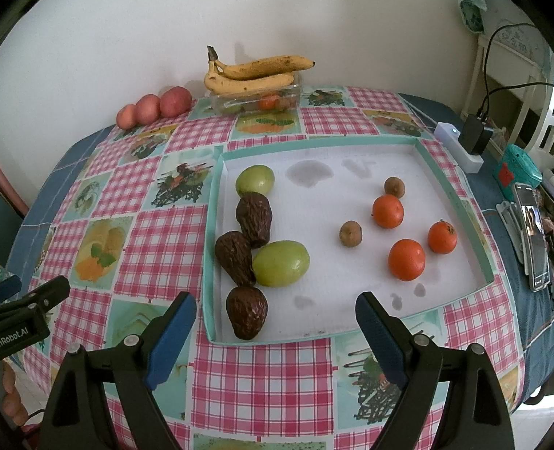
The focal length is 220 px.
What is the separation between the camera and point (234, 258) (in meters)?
0.198

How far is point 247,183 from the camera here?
241 millimetres

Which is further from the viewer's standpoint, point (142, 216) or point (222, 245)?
point (142, 216)

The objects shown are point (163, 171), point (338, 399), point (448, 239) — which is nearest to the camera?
point (338, 399)

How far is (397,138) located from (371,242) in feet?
0.580

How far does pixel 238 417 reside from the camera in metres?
0.135

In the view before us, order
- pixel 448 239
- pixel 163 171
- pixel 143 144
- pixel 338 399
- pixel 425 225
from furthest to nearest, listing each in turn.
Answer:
pixel 143 144 > pixel 163 171 > pixel 425 225 > pixel 448 239 > pixel 338 399

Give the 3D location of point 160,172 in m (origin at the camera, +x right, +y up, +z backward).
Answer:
(-0.190, 0.088, -0.325)

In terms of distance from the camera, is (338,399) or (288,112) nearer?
(338,399)

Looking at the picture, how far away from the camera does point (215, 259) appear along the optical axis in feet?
0.704

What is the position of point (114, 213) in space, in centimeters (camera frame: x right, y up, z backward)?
(-25.7, 2.1, -28.7)

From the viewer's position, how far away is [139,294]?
0.209m

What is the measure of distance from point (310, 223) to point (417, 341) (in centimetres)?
18.3

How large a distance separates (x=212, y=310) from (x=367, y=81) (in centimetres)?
58.9

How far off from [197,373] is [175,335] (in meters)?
0.121

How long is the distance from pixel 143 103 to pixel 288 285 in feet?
1.741

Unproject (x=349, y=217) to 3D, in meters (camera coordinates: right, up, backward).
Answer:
(0.081, 0.008, -0.239)

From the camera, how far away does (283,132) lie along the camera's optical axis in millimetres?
339

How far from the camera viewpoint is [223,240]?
20.4 centimetres

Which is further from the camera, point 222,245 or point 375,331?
point 222,245

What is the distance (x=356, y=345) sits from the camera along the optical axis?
0.549 ft

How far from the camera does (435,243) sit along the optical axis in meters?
0.194

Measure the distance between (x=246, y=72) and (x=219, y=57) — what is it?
14.5 cm
